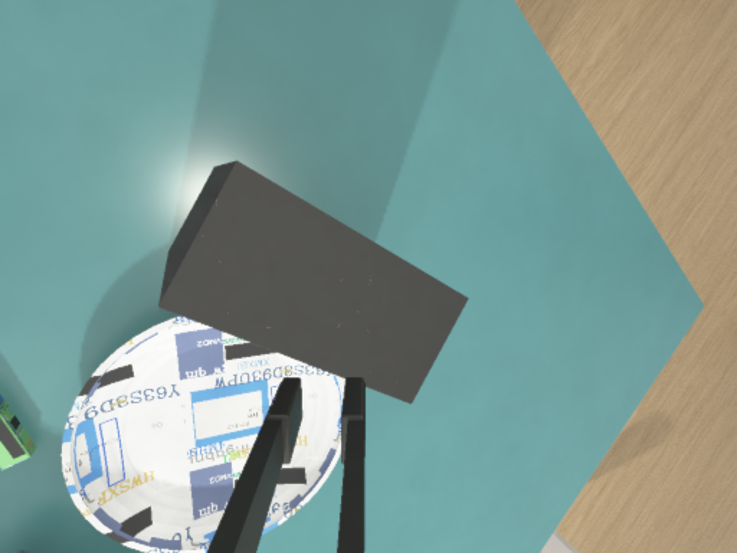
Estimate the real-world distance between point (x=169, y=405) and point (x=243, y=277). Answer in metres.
around 0.188 meters

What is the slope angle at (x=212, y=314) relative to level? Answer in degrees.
around 0 deg

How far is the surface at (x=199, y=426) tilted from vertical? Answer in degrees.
around 90 deg

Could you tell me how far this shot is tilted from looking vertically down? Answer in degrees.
around 27 deg

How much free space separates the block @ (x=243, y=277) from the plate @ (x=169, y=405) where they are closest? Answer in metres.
around 0.005 meters

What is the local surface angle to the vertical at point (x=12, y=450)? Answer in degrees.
around 89 deg

